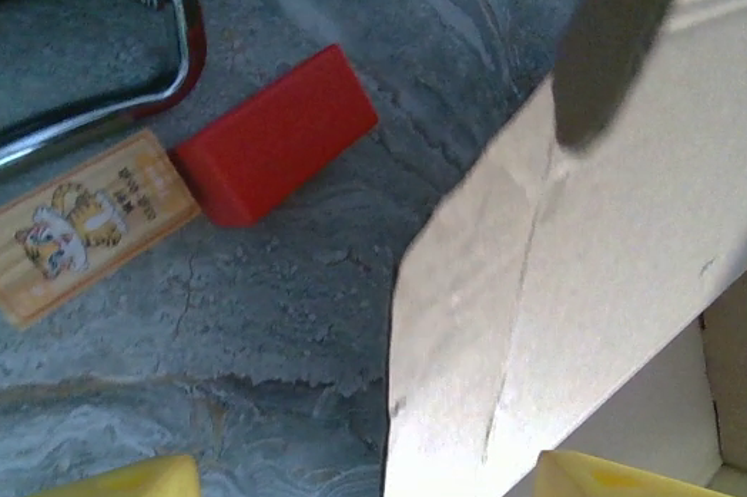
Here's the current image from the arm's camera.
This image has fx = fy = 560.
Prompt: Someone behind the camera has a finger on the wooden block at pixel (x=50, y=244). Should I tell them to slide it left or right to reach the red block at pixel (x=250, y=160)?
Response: Right.

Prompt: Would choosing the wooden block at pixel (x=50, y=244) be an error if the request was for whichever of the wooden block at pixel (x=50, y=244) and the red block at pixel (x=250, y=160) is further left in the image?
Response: No.

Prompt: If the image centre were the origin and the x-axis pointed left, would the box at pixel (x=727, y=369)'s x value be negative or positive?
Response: Negative.

